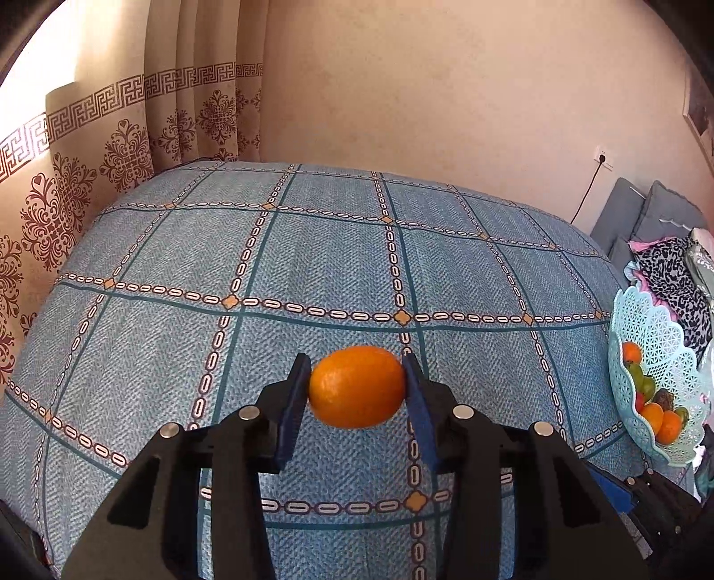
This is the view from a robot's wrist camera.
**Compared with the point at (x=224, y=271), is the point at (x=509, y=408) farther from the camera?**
No.

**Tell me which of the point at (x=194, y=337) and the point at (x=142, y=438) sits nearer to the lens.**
The point at (x=142, y=438) is closest.

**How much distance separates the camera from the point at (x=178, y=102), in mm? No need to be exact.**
The camera is 369mm from the point at (x=178, y=102).

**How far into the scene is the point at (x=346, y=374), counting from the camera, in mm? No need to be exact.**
Approximately 103mm.

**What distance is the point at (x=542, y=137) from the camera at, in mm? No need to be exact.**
It's roughly 818mm from the lens.

